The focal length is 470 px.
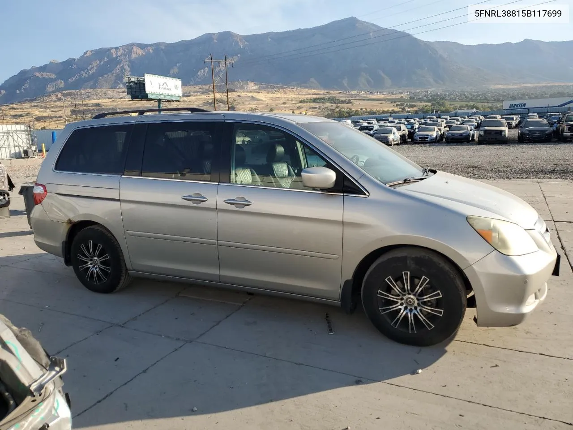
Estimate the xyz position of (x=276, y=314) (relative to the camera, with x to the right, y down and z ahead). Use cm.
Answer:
(-10, 95, 450)

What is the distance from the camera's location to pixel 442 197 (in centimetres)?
374

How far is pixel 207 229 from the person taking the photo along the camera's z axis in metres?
4.33

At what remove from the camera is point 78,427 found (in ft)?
9.64

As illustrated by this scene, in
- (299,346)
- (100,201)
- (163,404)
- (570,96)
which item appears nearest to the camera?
(163,404)

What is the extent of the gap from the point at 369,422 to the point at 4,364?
208 cm

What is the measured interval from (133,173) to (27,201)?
362cm

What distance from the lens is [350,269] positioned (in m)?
3.86

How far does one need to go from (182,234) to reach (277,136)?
1.29 metres

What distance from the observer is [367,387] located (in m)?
3.29

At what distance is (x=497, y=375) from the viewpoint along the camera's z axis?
3.40 meters

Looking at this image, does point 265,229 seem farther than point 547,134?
No

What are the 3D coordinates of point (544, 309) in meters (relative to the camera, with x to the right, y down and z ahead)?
(2.47, 0.90, 4.50)

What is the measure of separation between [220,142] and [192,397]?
2.26 metres

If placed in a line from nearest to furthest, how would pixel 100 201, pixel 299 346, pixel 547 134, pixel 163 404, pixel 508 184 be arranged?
pixel 163 404 → pixel 299 346 → pixel 100 201 → pixel 508 184 → pixel 547 134

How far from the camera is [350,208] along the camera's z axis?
3.78 metres

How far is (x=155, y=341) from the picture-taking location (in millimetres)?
4035

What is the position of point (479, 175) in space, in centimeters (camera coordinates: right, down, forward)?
(618, -125, 1504)

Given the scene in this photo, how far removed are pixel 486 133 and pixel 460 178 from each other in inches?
1066

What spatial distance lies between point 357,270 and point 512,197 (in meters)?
1.70

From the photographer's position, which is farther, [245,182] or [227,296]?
[227,296]

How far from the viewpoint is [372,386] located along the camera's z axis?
3293mm

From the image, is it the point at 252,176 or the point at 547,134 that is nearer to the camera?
the point at 252,176
